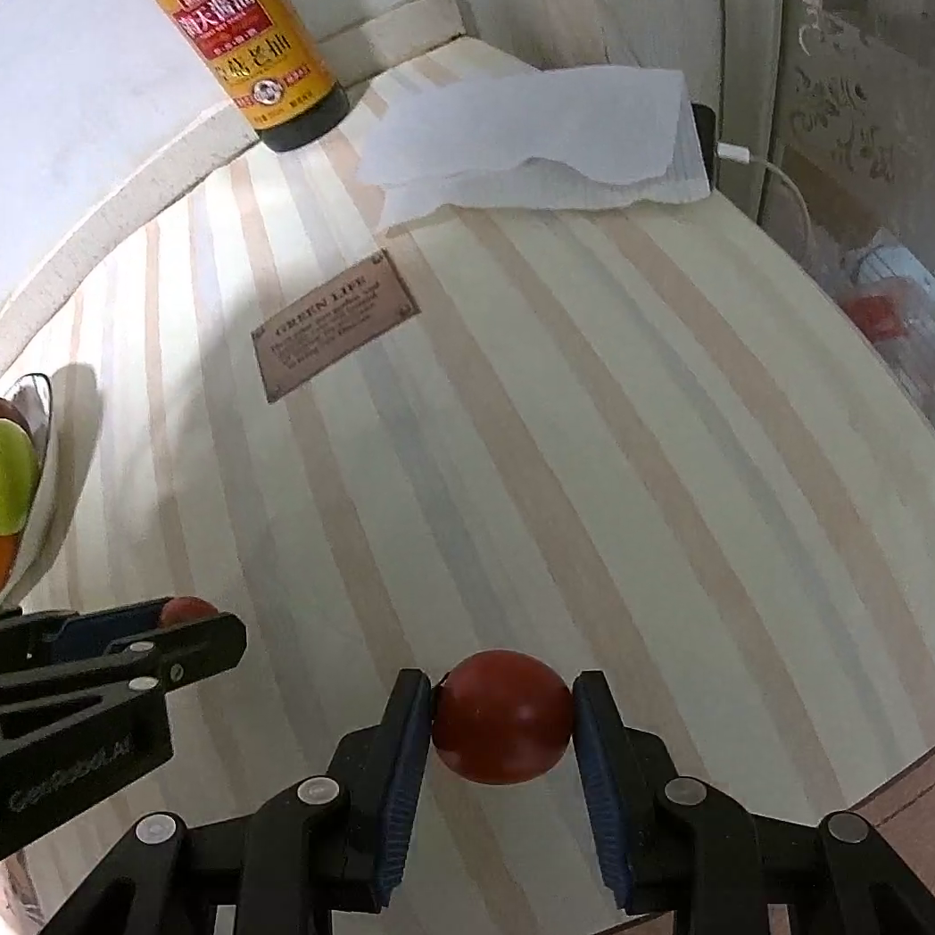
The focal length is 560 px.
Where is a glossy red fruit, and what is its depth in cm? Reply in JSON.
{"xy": [505, 710], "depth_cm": 10.4}
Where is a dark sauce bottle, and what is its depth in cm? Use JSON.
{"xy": [307, 106], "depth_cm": 23.9}
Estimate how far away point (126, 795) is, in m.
0.183
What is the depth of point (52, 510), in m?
0.230
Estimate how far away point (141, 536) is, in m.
0.212
